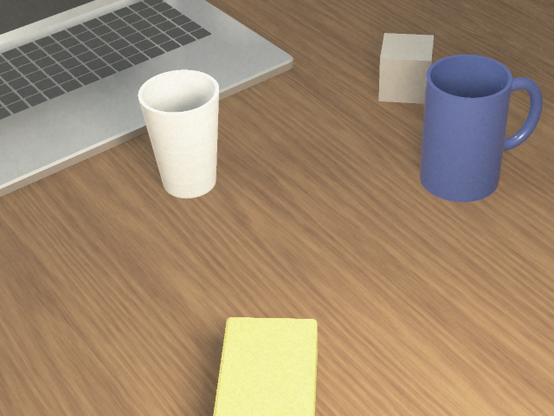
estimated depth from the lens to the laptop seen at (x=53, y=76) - 96 cm
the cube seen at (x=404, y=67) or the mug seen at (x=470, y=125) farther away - the cube
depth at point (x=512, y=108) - 91 cm
